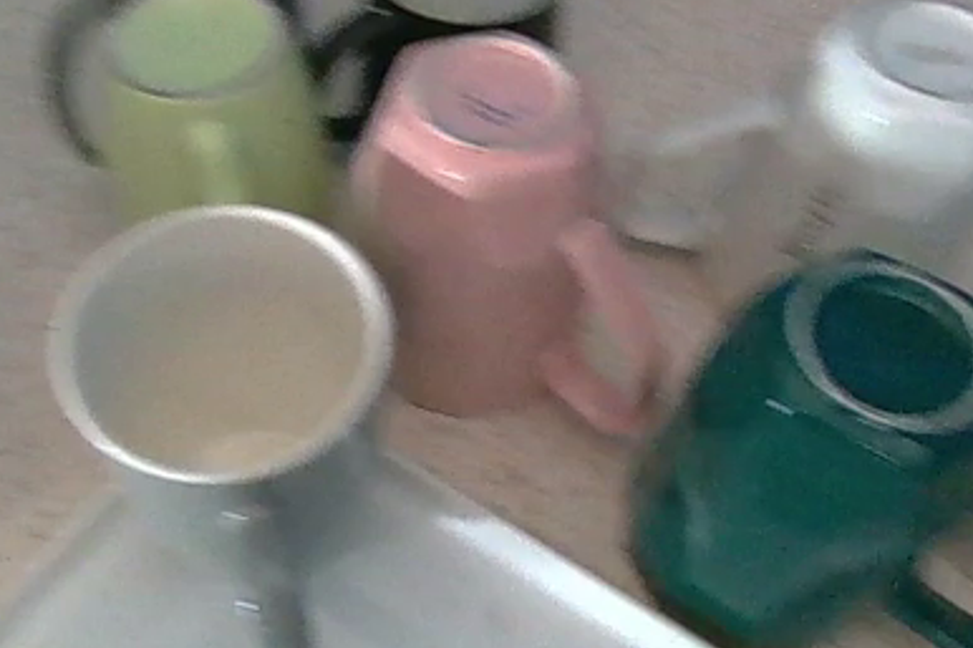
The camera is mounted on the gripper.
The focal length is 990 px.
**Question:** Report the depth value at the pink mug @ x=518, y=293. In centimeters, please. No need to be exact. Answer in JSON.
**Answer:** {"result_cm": 29}

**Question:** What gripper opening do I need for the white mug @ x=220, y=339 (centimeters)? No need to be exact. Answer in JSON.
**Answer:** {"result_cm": 8}

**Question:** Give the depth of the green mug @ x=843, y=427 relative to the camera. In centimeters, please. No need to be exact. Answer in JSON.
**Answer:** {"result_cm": 22}

